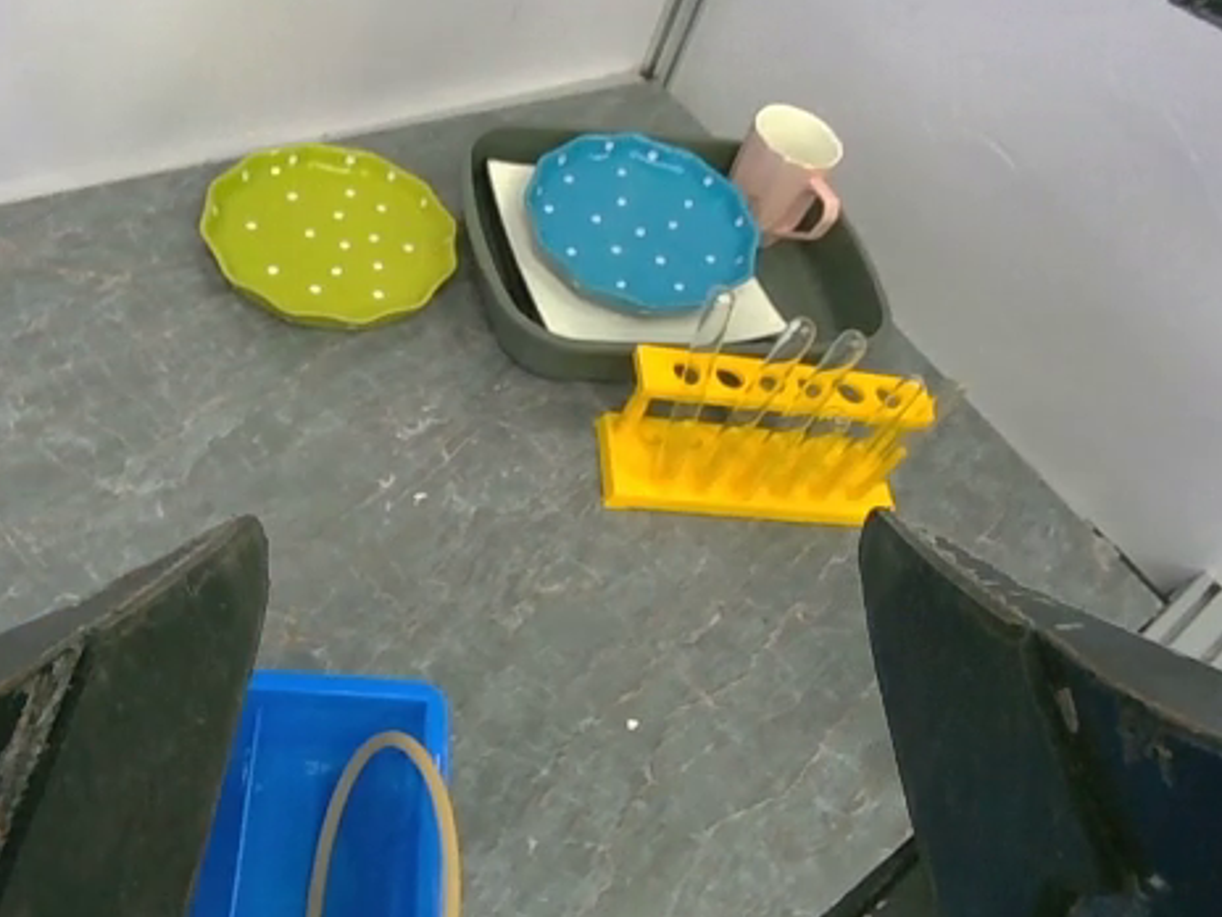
Between the pink cup and the tan rubber tube, which would min() with key set to pixel x return, the pink cup or the tan rubber tube?
The tan rubber tube
If the picture were gradually cropped from its left side, which of the tan rubber tube or the pink cup would survive longer?
The pink cup
If the photo were flipped upside down, which of the tan rubber tube or the pink cup would end up nearer the top edge?
The tan rubber tube
Cutting a taut straight cable from the camera to each object, which object, the pink cup or the tan rubber tube, gets the shorter cable?
The tan rubber tube
